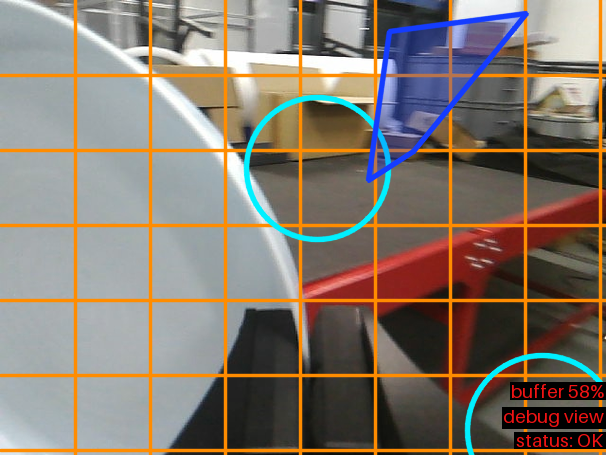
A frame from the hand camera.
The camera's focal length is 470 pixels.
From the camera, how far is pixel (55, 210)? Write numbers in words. Fifteen centimetres.
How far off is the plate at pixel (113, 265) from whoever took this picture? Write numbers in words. Fifteen centimetres.
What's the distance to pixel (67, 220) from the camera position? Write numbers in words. Fifteen centimetres.
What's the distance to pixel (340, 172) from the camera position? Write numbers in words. One hundred eighty-one centimetres.
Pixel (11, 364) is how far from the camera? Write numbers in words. Sixteen centimetres.
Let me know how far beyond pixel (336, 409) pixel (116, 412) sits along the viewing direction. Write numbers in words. Seven centimetres.
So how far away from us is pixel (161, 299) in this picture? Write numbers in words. Fifteen centimetres.
